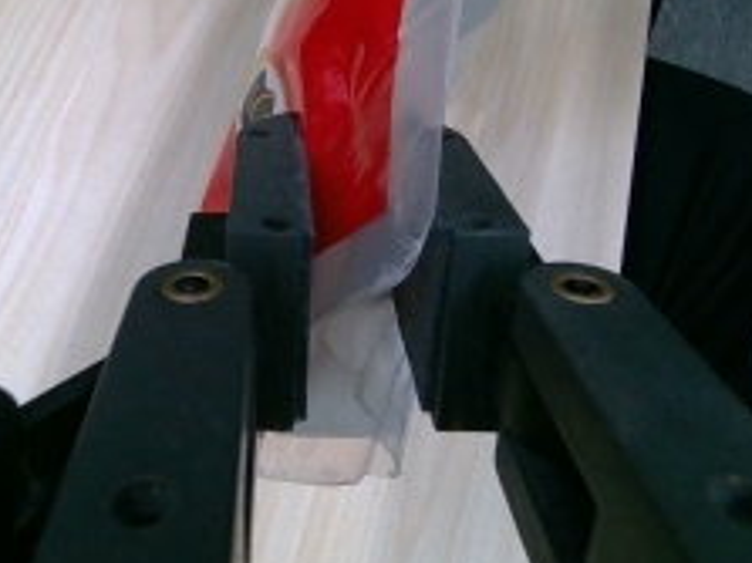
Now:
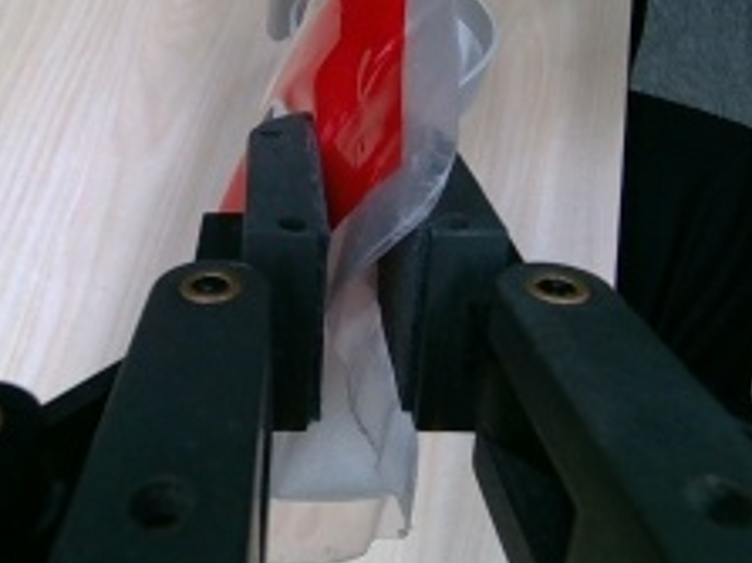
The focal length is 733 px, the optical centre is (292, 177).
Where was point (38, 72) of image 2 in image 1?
out of view
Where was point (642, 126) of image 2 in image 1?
[657, 88]
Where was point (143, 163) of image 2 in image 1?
[145, 68]
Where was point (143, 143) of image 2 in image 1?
[146, 49]
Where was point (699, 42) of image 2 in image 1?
[708, 48]
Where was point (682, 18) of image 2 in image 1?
[692, 24]
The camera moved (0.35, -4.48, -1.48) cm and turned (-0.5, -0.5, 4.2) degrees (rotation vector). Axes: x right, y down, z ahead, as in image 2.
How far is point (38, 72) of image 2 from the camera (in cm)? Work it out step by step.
Same point in image 1: out of view, so can't triangulate
Depth by eye ≈ 40.5 cm
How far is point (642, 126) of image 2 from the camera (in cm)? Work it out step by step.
Same point in image 1: (657, 88)
Lens distortion: small
With the camera's turn undone = (657, 88) rotated by (0.5, 0.5, -4.2) degrees = (658, 54)
Parallax in y = 54 − 126 = -72 px
Pixels from centre = 54 − 177 = -123 px
Depth = (focal length × move down − pixels from centre × move ahead) ÷ parallax = (733 × (-4.48) − (-123) × (-1.48)) ÷ (-72) = (-3283.84 − 182.04) ÷ (-72) = -3465.88 ÷ (-72) = 48.1 cm
